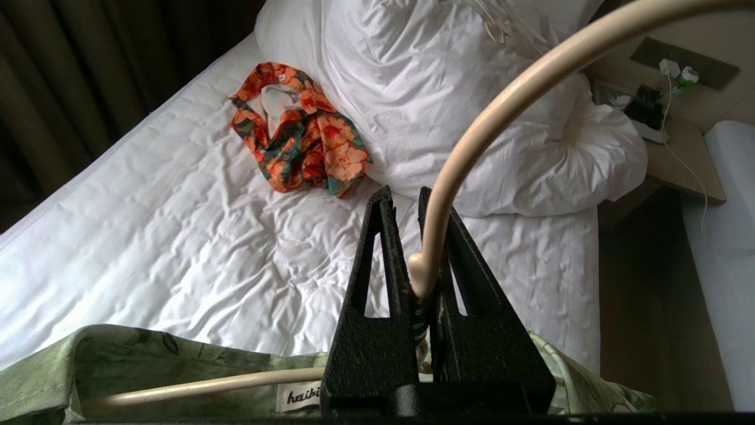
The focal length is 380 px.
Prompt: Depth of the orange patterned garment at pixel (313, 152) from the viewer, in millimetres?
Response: Around 846 millimetres.

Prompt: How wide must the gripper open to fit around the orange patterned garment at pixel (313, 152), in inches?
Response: That'd be about 8.8 inches.

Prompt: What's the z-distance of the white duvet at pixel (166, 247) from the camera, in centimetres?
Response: 74.4 centimetres.

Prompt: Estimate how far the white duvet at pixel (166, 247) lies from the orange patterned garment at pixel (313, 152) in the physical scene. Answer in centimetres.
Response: Estimated: 35.3 centimetres.

